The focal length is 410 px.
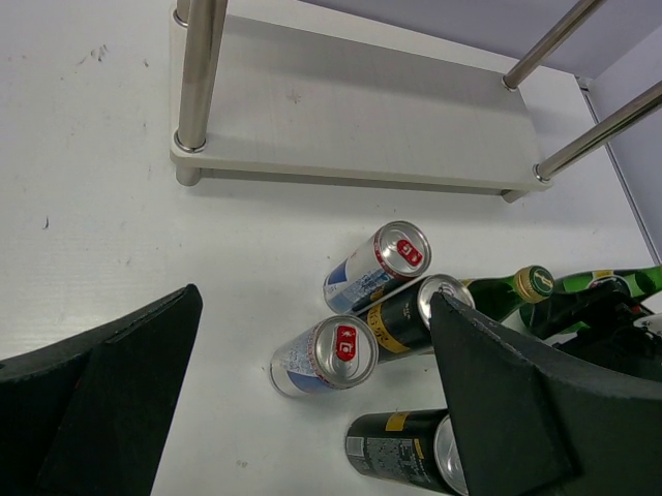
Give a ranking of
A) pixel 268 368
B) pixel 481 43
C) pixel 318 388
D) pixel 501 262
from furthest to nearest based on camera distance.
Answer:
pixel 481 43
pixel 501 262
pixel 268 368
pixel 318 388

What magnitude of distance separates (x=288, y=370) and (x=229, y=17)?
39.5 centimetres

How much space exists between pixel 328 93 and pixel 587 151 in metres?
0.328

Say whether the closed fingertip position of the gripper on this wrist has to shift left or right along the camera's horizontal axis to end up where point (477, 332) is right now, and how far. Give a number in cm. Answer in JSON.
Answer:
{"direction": "right", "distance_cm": 4.3}

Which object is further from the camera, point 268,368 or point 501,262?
point 501,262

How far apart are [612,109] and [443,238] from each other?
59.9 cm

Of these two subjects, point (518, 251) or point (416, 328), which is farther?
point (518, 251)

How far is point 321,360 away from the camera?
0.283 m

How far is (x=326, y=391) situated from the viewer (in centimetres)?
30.5

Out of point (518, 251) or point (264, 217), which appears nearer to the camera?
point (264, 217)

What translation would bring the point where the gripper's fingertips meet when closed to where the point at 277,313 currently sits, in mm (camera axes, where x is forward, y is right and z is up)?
(269, -47, -47)

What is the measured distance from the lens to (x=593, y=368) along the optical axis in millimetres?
79

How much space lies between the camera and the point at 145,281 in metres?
0.383

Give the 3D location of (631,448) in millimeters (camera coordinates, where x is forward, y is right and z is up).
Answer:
(54, 41, -27)

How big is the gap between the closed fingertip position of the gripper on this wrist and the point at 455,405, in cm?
6.0

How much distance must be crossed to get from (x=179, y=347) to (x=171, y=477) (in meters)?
0.270

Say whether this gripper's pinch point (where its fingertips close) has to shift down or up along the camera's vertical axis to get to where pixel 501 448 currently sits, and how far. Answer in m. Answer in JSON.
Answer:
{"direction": "down", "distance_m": 0.026}

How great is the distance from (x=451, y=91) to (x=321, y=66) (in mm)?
191

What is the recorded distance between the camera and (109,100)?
437mm

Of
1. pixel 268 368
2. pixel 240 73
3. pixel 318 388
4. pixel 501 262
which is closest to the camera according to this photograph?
pixel 318 388

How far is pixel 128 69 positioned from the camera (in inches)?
18.08

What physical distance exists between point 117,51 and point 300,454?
48.2 cm

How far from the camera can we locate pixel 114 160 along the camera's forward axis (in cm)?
41.5

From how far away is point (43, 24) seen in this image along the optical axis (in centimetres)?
44.1

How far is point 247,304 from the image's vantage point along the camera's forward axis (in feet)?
1.347

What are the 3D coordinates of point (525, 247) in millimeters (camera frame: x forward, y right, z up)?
(588, 287, 5)

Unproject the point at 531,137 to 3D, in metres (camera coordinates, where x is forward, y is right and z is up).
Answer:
(0.580, 0.291, 0.163)
